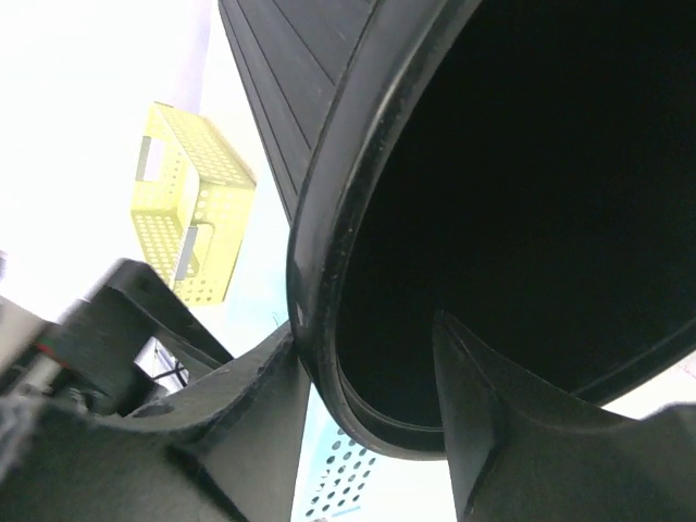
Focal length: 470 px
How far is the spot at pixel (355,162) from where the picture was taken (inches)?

That's 3.4 inches.

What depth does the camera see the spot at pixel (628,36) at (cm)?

Roughly 19.0 centimetres from the viewpoint.

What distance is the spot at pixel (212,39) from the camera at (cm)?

It's roughly 76.5 centimetres from the lens.

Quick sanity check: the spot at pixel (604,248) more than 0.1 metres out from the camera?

yep

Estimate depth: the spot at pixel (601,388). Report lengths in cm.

20.1 centimetres, roughly.

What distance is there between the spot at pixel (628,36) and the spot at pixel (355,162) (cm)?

Just about 17.3 centimetres.

